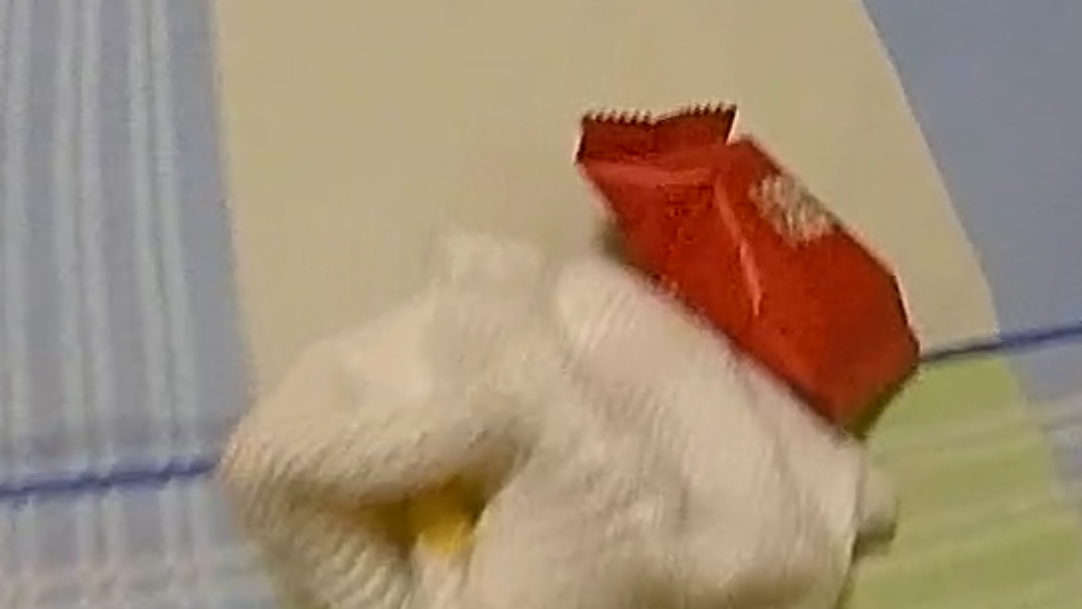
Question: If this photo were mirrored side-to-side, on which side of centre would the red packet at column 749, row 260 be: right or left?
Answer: left

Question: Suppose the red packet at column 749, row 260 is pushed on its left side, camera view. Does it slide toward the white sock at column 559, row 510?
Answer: no

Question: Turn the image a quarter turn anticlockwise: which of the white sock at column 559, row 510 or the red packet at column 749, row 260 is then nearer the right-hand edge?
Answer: the white sock

